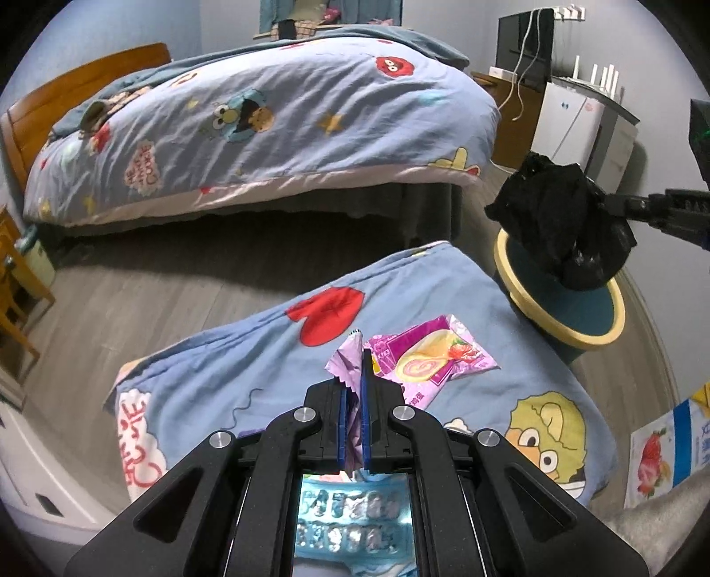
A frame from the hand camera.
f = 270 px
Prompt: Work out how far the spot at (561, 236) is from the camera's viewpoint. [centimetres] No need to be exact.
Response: 19

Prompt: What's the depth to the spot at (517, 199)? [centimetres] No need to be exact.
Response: 22

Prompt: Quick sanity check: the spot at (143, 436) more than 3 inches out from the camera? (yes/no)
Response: Yes.

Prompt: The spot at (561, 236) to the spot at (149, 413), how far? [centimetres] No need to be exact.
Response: 44

